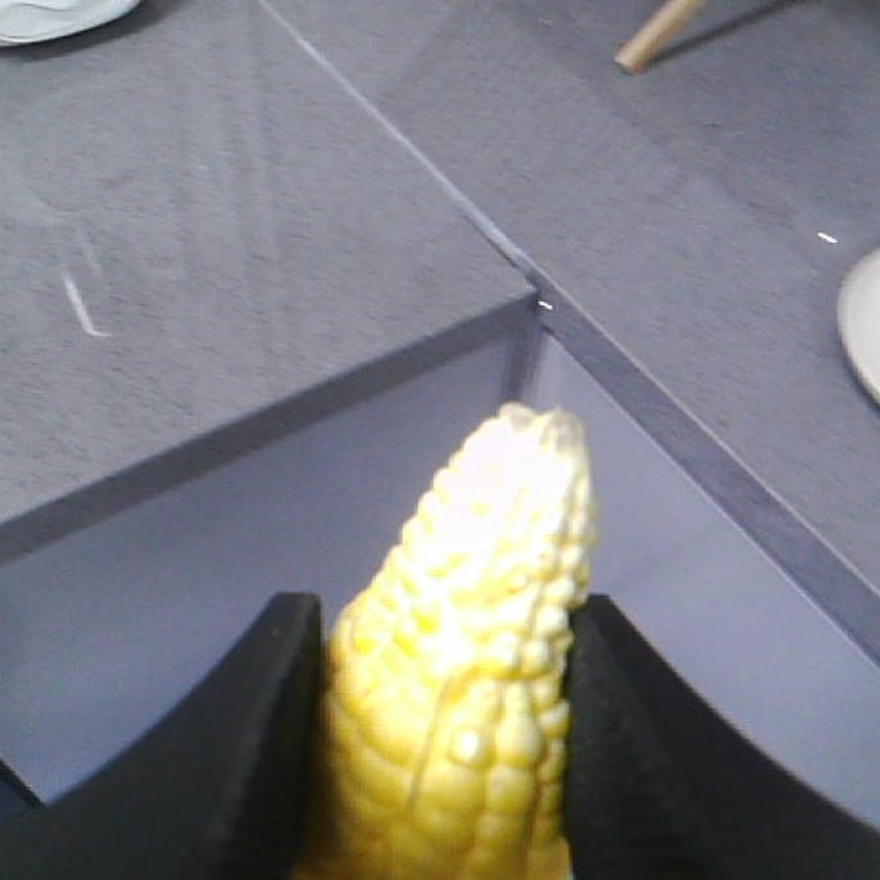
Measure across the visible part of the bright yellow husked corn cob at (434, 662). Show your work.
Physical size ~ 2.8 cm
Edges: (326, 654), (563, 672)
Size in pixels = sqrt((563 - 326)**2 + (672 - 654)**2) = 238 px
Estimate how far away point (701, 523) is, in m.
0.655
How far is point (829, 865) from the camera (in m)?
0.066
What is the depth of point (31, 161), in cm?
73.9
